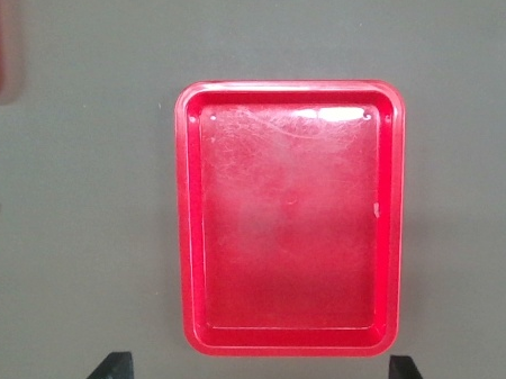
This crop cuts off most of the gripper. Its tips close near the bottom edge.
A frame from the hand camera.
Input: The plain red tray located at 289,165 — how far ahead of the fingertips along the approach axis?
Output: 15.1 inches
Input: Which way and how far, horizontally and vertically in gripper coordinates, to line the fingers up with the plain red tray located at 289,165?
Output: right by 0.3 inches, up by 2.6 inches
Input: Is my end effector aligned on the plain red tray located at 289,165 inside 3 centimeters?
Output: no
